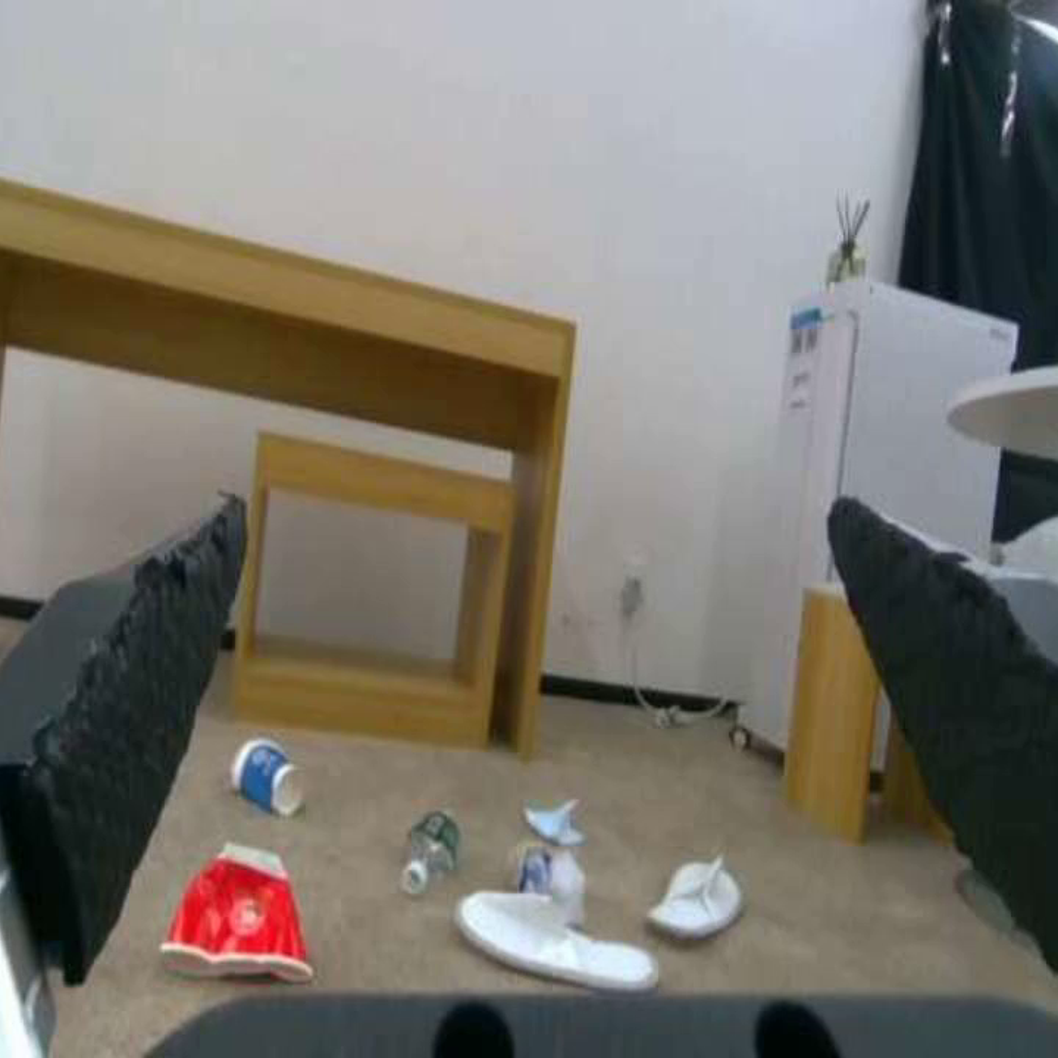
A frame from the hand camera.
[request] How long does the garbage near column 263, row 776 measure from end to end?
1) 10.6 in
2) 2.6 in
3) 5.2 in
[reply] 3)
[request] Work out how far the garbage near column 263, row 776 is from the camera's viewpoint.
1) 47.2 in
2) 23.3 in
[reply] 1)
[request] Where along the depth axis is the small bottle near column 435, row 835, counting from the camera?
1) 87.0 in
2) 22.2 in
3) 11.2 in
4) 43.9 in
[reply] 4)
